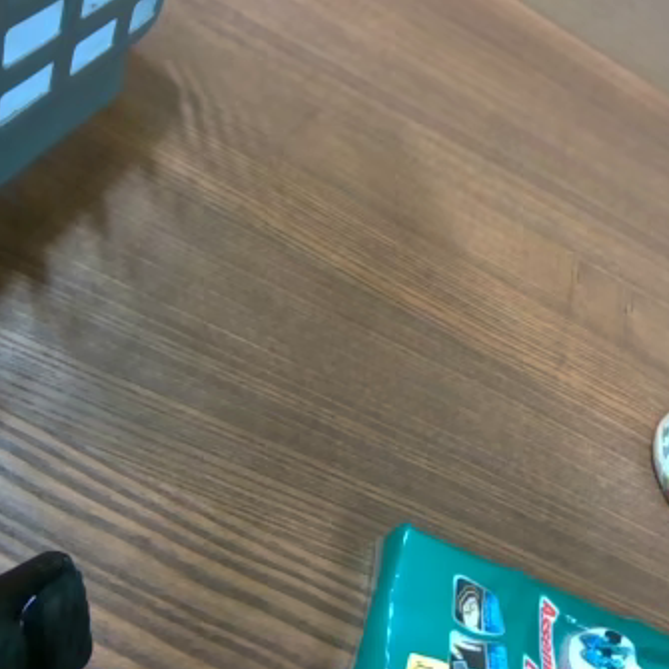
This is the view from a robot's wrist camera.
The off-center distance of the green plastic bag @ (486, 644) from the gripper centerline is 0.028 m right.
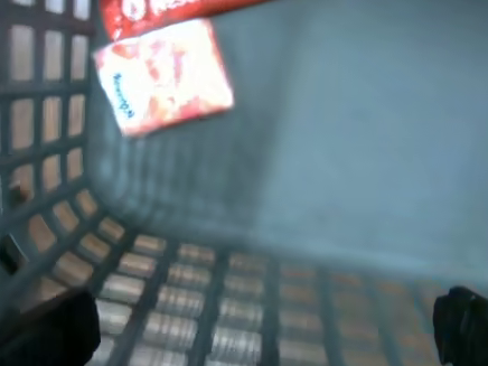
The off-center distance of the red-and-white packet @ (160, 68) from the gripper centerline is 0.066 m left.
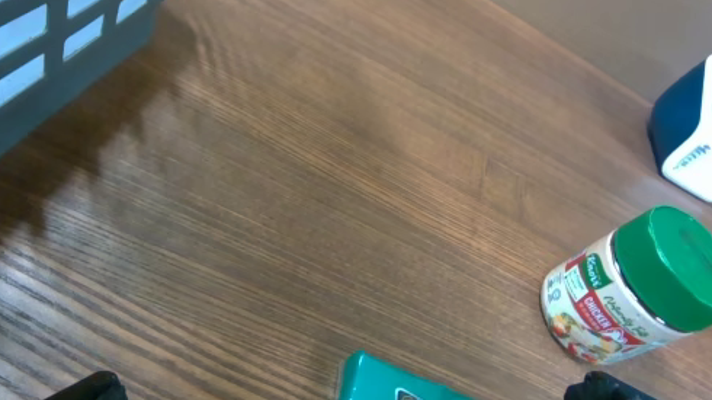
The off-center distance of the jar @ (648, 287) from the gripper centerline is 0.148 m right.
